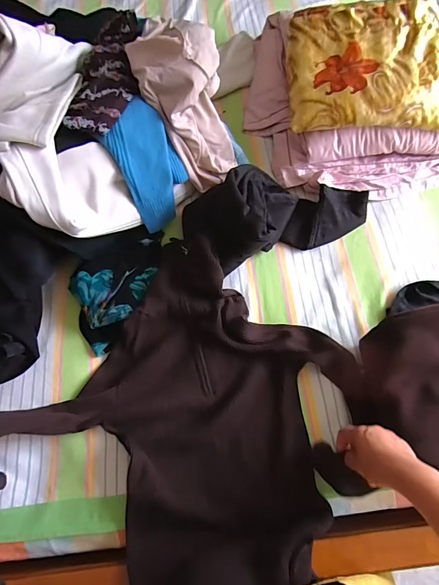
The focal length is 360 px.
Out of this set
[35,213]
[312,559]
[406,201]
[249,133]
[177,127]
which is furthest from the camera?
[249,133]

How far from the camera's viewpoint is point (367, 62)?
2.463 ft

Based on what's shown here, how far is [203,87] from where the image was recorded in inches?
27.05

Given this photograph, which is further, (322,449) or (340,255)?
(340,255)

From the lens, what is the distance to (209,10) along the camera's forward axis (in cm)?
110.4

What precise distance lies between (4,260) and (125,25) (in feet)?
1.769

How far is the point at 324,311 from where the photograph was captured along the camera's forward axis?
0.722 m

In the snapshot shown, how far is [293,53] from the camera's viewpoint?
2.640 ft

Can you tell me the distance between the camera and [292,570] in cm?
53.3

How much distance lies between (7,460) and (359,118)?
938 millimetres

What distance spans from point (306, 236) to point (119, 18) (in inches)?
23.57

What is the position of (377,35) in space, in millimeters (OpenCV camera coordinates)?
(341, -555, 769)

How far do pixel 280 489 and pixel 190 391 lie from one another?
221 millimetres

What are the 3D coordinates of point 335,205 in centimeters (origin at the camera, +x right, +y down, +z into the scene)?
(24.9, -18.7, 76.4)

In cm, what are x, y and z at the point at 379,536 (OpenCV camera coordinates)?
(25.2, 38.4, 56.0)

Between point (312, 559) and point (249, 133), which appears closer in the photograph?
point (312, 559)

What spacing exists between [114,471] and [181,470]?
11.9cm

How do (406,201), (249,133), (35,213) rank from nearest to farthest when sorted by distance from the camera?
1. (35,213)
2. (406,201)
3. (249,133)

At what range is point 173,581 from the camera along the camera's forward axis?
1.795 feet

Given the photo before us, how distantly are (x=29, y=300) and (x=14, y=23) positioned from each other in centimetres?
46.4

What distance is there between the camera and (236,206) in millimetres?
653

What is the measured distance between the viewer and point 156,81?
66.4 cm

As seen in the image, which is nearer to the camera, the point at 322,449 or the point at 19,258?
the point at 322,449
